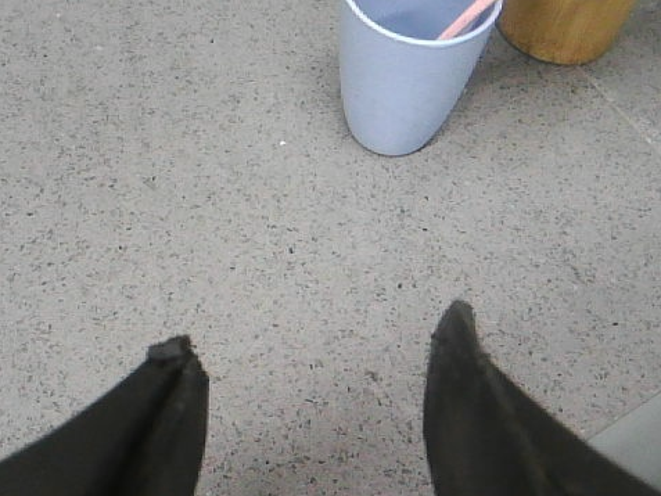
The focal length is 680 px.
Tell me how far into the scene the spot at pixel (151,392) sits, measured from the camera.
96 mm
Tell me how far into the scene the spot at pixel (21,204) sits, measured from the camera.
374 mm
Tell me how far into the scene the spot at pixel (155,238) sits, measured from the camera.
369 mm
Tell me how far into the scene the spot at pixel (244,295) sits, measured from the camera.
357 mm
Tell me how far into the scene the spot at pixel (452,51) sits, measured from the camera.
313 mm
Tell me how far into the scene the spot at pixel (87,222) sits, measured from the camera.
372 mm
